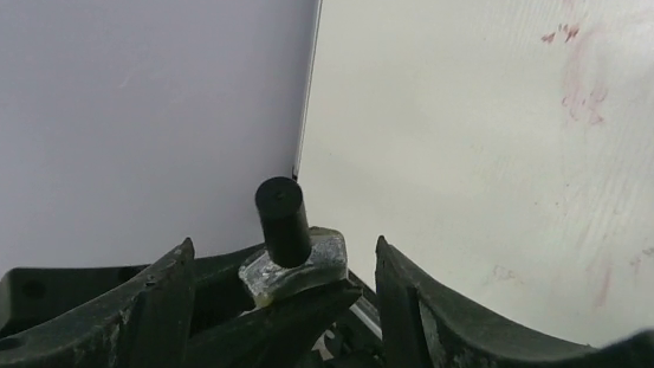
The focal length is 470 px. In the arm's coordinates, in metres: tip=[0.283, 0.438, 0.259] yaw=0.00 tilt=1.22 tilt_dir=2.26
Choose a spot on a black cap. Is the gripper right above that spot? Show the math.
Black cap: pixel (279, 199)
Where the gripper would land: (287, 256)
Error right in the picture ≈ 0.011 m
Error up in the picture ≈ 0.019 m
Picture right, in the arm's axes = (cos(yaw), sin(yaw)) = (cos(0.00), sin(0.00)) = (1.000, 0.000)
Picture up, in the arm's axes = (-sin(yaw), cos(yaw)) = (0.000, 1.000)
Move = error right × picture right + error up × picture up = 0.011 × (1.000, 0.000) + 0.019 × (0.000, 1.000) = (0.011, 0.019) m
Goal = tip + move = (0.283, 0.438) + (0.011, 0.019) = (0.294, 0.457) m
Length of the move = √(0.011² + 0.019²) = 0.022 m
Lined up (within 0.02 m)? 0.022 ≥ 0.02, so no
